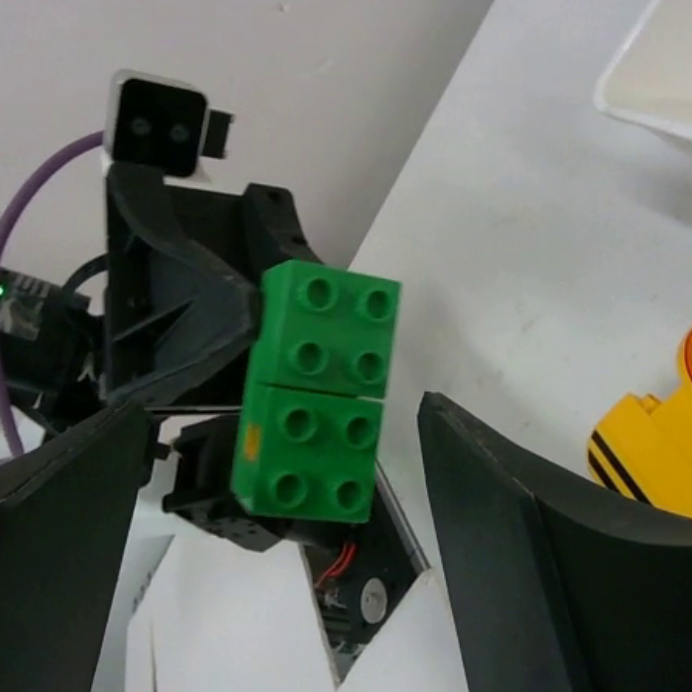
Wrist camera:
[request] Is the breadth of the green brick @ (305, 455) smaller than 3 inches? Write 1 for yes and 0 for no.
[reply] 1
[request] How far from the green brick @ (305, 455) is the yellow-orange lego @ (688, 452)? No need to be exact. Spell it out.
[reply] seven inches
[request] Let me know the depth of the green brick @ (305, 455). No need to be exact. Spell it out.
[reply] six inches
